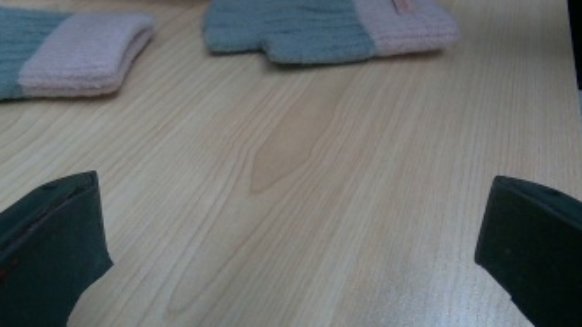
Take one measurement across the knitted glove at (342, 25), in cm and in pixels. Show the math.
True size ≈ 16.0 cm
Edge pixels: (203, 27), (456, 24)
Size in pixels = sqrt((456 - 203)^2 + (27 - 24)^2) = 253 px
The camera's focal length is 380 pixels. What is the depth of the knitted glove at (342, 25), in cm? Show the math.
Depth = focal length * true size / size in pixels = 380 * 16.0 / 253 = 24.0 cm
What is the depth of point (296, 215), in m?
0.153
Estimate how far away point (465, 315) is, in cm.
12.5
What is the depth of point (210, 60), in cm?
23.7
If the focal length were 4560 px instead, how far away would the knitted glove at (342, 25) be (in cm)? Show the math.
Depth = focal length * true size / size in pixels = 4560 * 16.0 / 253 = 288.4 cm
